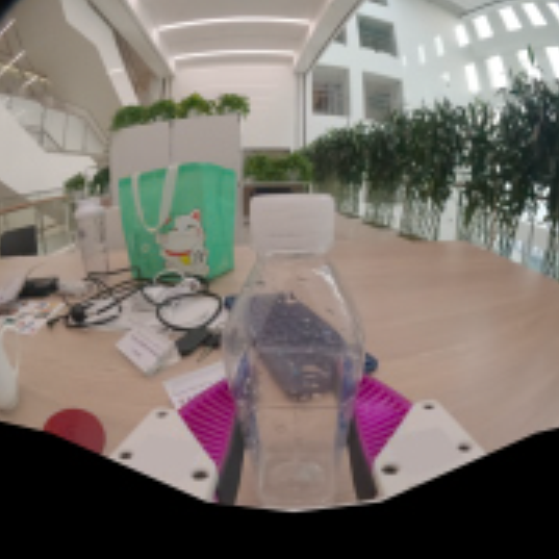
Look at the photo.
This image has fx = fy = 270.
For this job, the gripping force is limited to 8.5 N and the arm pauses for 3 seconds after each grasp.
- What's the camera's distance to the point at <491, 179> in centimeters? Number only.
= 153
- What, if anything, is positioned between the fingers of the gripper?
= A clear plastic bottle with a white cap is between the gripper's fingers.
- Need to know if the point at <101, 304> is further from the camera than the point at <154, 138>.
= No
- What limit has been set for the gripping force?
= 8.5 N
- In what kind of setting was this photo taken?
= A bright indoor atrium with plants
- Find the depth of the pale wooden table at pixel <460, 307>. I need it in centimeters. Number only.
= 46
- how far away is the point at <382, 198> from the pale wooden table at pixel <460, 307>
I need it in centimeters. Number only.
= 319
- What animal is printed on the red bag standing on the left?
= The bag is green rather than red, and it shows a white cartoon animal resembling a cat.
